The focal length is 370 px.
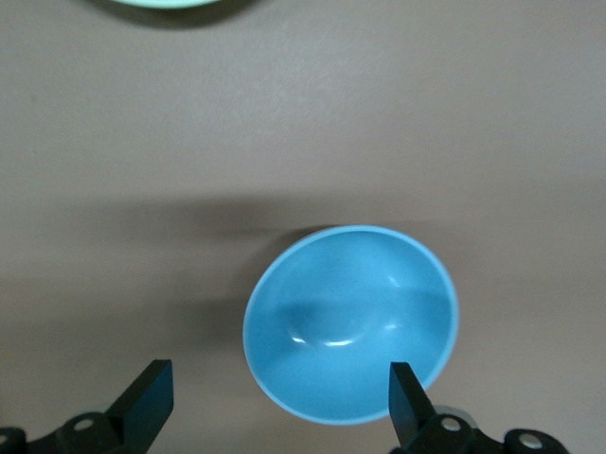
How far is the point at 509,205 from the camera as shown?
0.273 m

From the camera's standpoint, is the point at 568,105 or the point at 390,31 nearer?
the point at 390,31

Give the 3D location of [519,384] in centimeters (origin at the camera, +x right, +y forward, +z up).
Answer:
(18.6, 31.7, -13.4)

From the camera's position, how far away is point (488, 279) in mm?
287

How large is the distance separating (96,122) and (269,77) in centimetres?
11.0

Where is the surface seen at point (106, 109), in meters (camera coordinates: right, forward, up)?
(-0.121, 0.221, 0.074)

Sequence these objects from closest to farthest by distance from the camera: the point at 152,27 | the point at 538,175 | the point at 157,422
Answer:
the point at 157,422 → the point at 152,27 → the point at 538,175

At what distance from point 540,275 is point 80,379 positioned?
359 mm

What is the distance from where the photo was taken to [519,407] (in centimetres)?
32.3

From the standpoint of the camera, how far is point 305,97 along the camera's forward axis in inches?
9.25

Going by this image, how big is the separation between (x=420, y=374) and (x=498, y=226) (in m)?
0.125

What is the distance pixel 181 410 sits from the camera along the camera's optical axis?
27.9cm

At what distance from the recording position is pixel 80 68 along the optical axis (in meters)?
0.214

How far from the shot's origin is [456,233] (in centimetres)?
27.3

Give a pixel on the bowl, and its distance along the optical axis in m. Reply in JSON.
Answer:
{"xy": [351, 322], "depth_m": 0.275}

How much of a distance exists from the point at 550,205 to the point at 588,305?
100mm

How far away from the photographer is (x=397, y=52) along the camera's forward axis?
23.6cm

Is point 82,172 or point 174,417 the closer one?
point 82,172
